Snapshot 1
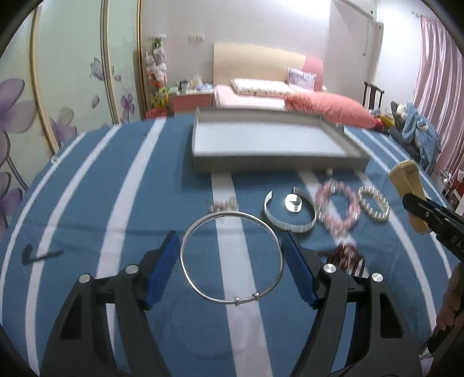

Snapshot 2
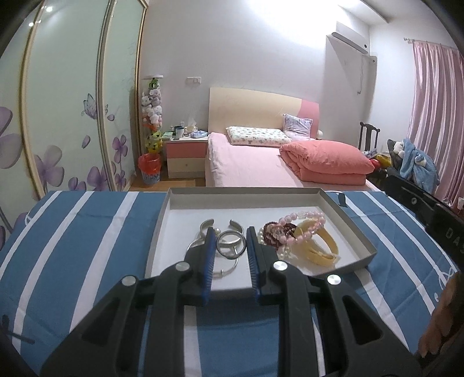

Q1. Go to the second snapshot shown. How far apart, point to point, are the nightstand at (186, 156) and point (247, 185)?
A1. 104.1 centimetres.

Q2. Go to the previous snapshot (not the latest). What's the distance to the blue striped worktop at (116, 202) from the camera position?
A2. 20.0 centimetres.

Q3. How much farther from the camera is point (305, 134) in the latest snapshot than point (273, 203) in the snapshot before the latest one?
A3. 184.6 centimetres.

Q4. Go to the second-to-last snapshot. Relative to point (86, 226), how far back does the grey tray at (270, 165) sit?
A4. 8.4 centimetres.

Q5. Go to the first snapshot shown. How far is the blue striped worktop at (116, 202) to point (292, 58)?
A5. 244.6 centimetres.

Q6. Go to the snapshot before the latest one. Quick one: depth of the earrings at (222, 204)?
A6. 21.0 centimetres.

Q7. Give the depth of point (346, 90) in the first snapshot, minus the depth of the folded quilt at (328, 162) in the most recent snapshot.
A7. 99.4 centimetres.

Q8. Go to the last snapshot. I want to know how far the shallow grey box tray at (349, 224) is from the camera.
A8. 27.3 centimetres.

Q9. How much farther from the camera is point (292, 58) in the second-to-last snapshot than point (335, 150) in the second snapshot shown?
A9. 57.1 centimetres.

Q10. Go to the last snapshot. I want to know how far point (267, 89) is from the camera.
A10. 195.3 centimetres.

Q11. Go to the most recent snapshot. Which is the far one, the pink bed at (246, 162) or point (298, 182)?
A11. The pink bed at (246, 162).

